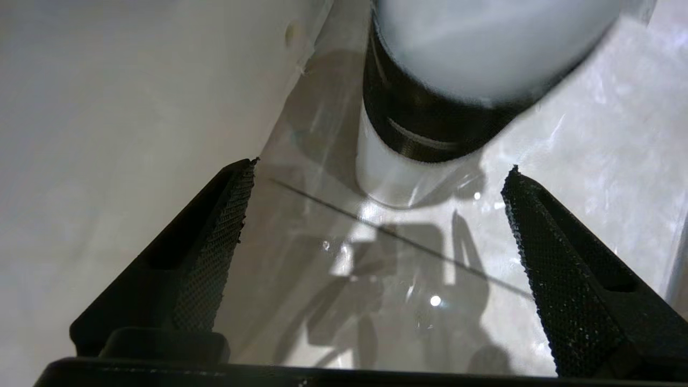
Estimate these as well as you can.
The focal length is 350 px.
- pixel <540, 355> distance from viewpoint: 0.24 m
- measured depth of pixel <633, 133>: 0.27 m
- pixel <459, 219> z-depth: 0.27 m
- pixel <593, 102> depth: 0.28 m
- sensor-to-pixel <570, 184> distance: 0.27 m
